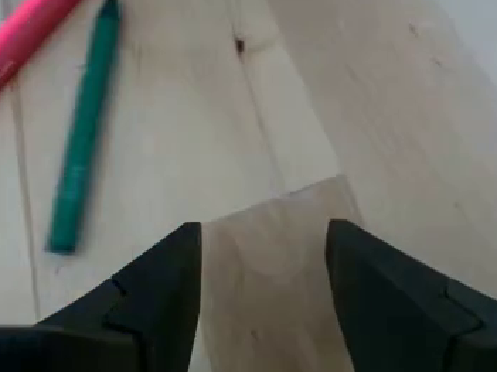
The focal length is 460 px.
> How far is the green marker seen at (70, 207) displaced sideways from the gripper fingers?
left: 2.1 inches
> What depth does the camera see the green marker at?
5.1 inches
